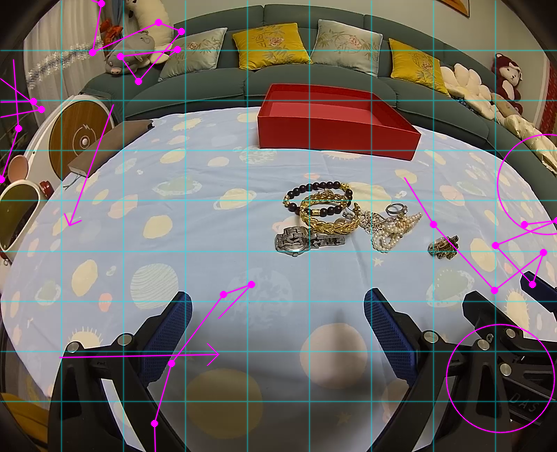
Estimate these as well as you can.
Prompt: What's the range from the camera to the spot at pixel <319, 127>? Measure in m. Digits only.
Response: 0.258

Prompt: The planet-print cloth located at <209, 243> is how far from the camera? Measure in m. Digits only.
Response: 0.186

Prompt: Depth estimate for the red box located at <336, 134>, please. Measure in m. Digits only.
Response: 0.264

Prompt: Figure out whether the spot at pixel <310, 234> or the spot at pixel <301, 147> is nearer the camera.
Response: spot at pixel <310, 234>

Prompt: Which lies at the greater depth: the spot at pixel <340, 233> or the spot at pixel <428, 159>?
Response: spot at pixel <428, 159>

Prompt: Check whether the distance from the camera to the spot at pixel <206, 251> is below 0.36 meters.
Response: Yes

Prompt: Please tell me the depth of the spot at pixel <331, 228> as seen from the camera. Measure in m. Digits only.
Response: 0.184

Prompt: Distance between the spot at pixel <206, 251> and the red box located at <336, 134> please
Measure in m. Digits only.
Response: 0.222

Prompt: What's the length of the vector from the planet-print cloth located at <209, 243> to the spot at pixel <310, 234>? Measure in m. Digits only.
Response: 0.089

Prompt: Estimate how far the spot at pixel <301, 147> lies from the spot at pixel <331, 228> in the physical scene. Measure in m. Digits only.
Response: 0.156

